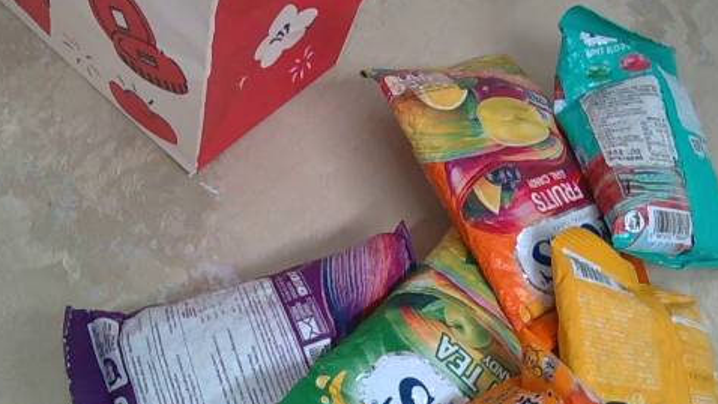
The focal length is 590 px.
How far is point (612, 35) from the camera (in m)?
0.348
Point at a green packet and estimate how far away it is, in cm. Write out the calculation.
Position in the image: (625, 114)
Edges: (587, 10), (682, 266)
Apparent span = sqrt((682 - 587)^2 + (266 - 10)^2) = 273 px
True span ≈ 15.9 cm
Depth = focal length * true span / apparent span = 590 * 15.9 / 273 = 34.4 cm
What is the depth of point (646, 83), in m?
0.337
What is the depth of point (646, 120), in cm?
32.6
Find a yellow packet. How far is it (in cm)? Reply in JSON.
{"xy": [633, 338], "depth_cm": 26.8}
